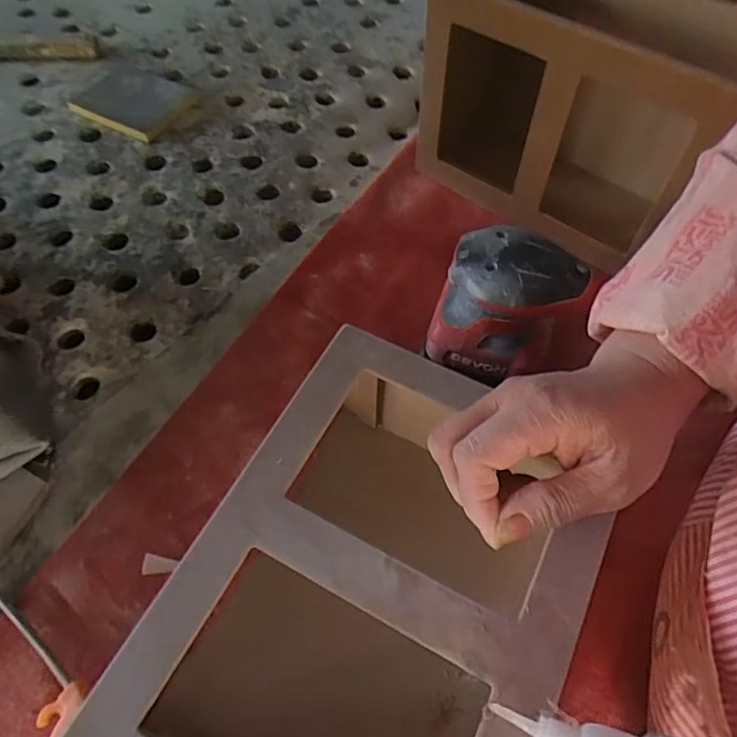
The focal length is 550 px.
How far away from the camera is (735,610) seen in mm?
292

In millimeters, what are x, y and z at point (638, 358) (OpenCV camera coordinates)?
(143, -5, 292)

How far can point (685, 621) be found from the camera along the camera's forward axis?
0.320 m

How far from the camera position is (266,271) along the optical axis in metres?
0.565

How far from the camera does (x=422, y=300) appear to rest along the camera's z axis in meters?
0.534

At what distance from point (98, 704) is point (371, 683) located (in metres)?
0.173

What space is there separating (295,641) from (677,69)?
47.7cm

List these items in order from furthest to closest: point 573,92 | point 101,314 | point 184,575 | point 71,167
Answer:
1. point 71,167
2. point 101,314
3. point 573,92
4. point 184,575

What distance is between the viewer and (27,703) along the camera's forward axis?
14.35 inches

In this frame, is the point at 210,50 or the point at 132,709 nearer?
the point at 132,709

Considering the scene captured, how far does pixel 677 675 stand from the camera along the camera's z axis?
1.044 ft

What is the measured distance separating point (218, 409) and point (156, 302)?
0.142 meters

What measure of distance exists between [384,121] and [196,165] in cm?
24.0

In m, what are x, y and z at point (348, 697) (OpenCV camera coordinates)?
(-0.013, 0.215, 0.360)

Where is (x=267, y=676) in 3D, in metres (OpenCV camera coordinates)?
(-0.066, 0.202, 0.361)

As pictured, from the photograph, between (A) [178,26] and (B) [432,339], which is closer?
(B) [432,339]

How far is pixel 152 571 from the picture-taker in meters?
0.401

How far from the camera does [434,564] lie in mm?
403

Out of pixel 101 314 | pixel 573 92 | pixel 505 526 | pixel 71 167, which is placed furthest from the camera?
pixel 71 167

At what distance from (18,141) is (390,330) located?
517 millimetres

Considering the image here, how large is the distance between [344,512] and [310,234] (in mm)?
306

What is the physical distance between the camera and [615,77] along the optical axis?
0.440 meters

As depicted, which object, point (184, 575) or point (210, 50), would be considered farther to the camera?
point (210, 50)
